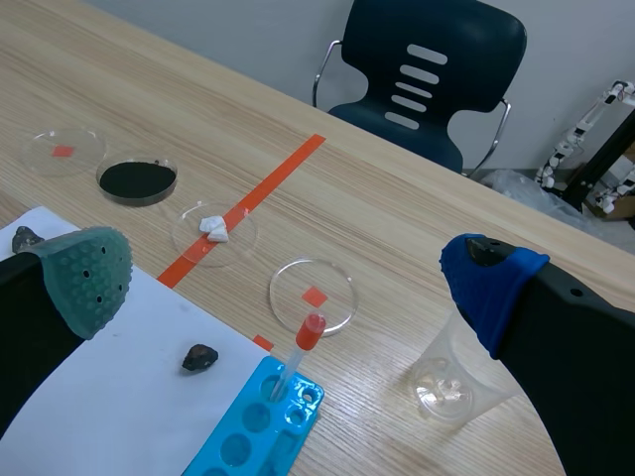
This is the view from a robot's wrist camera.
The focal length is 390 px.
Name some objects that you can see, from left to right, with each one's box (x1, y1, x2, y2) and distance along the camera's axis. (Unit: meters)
1. white paper sheet: [0, 207, 267, 476]; 0.304 m
2. dark rock: [12, 226, 45, 254]; 0.362 m
3. clear petri dish: [21, 128, 106, 177]; 0.467 m
4. petri dish with black powder: [96, 153, 178, 206]; 0.453 m
5. clear petri dish: [172, 201, 258, 267]; 0.422 m
6. blue test tube rack: [183, 356, 323, 476]; 0.242 m
7. dark rock: [183, 344, 218, 371]; 0.319 m
8. white crumpled tissue: [199, 216, 228, 243]; 0.420 m
9. clear petri dish: [270, 258, 358, 336]; 0.406 m
10. test tube with red cap: [271, 312, 326, 402]; 0.207 m
11. dark plastic chair: [313, 0, 527, 175]; 1.026 m
12. clear plastic cup: [413, 308, 521, 426]; 0.290 m
13. clear plastic bag: [481, 170, 603, 239]; 1.695 m

